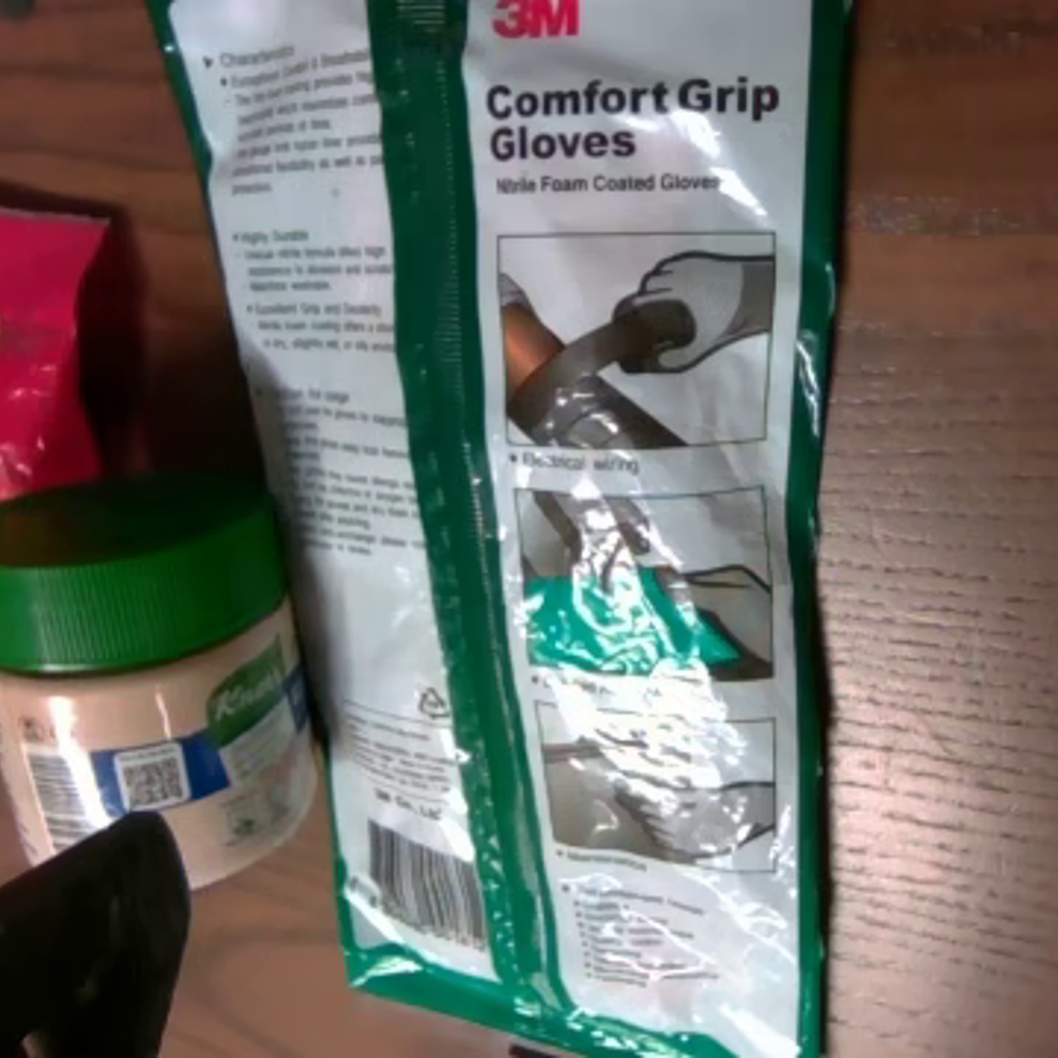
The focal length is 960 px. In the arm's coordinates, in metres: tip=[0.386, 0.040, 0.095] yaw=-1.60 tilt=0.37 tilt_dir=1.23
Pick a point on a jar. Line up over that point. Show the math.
Jar: pixel (116, 574)
Spot straight below the gripper: (826, 545)
Gap right in the picture ≈ -0.128 m
Gap up in the picture ≈ -0.005 m
Picture right, in the arm's axes = (cos(yaw), sin(yaw)) = (cos(-1.60), sin(-1.60)) = (-0.029, -1.000)
Picture up, in the arm's axes = (-sin(yaw), cos(yaw)) = (1.000, -0.029)
Move = gap right · picture right + gap up · picture up = -0.128 · (-0.029, -1.000) + (-0.005) · (1.000, -0.029) = (-0.001, 0.128) m
Goal = tip + move = (0.386, 0.040) + (-0.001, 0.128) = (0.385, 0.168) m
Length of the move = √((-0.001)² + 0.128²) = 0.128 m
Lined up before the move (within 0.02 m)? 0.128 ≥ 0.02, so no
